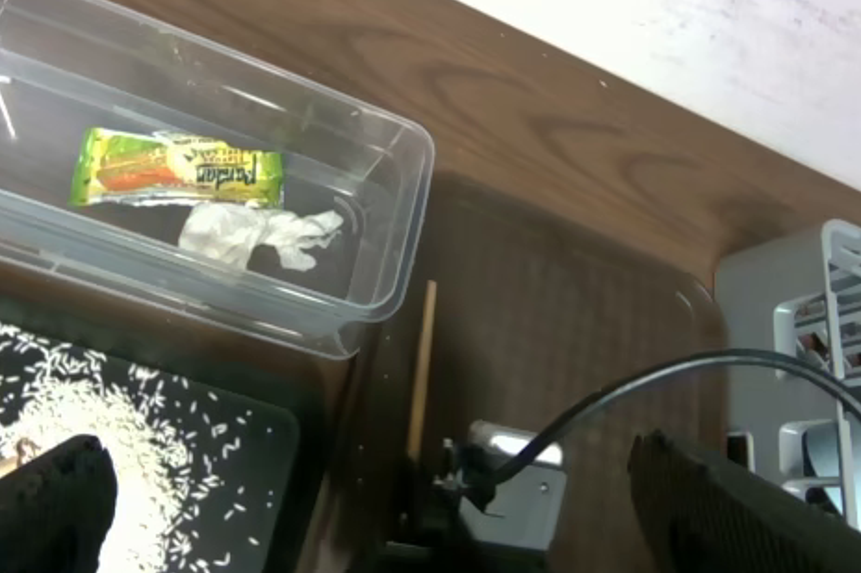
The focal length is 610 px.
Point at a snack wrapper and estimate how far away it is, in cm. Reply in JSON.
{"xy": [167, 167], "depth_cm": 40.9}
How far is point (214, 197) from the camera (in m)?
0.408
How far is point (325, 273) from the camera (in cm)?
42.6
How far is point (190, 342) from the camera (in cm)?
38.7
